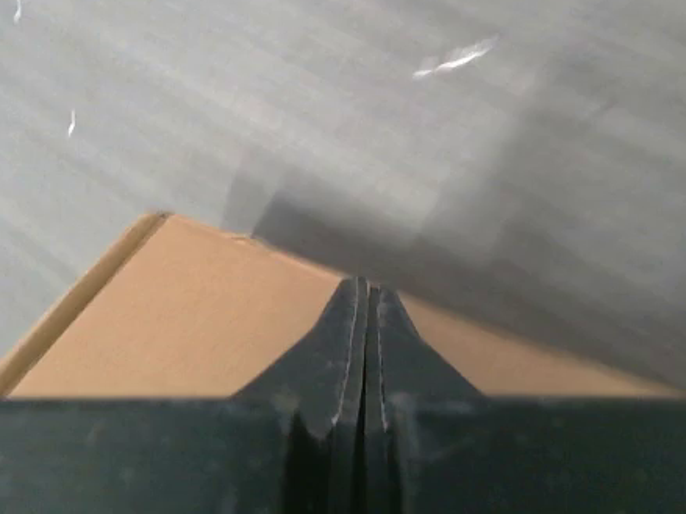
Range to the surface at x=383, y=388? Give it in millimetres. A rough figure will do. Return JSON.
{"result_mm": 85}
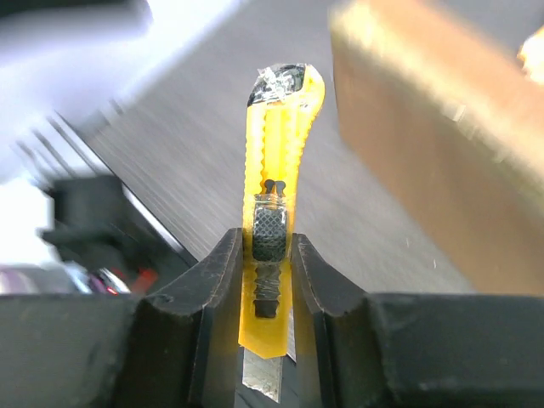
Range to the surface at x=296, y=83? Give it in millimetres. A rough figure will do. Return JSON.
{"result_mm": 139}
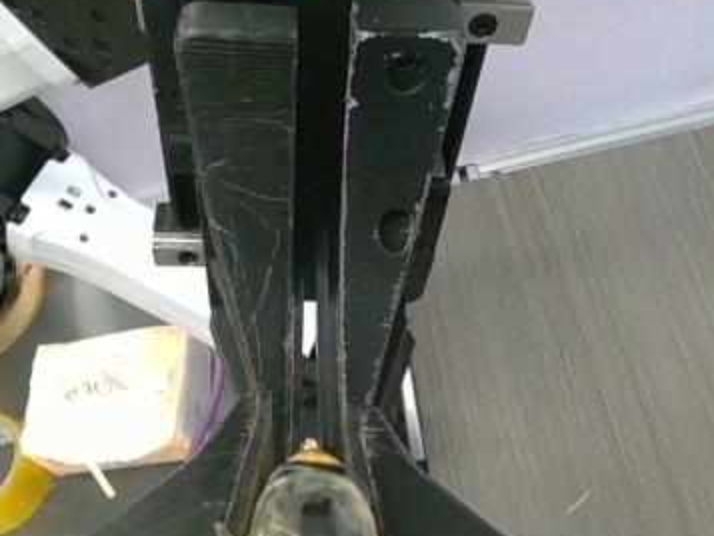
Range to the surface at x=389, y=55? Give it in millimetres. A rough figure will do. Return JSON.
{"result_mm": 144}
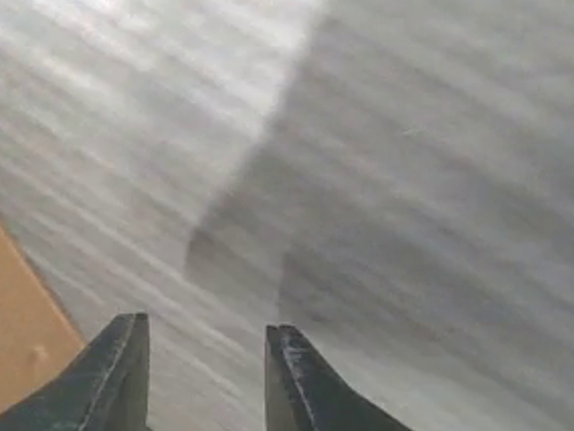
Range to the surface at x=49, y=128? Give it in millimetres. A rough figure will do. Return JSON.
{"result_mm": 163}
